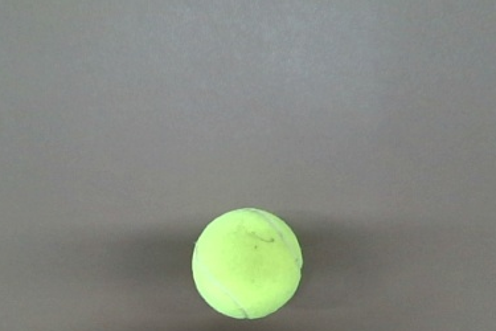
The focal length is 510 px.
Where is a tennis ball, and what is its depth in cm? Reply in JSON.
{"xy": [246, 257], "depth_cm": 29.4}
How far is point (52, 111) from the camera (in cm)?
32.8
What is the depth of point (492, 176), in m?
0.326
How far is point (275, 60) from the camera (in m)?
0.320
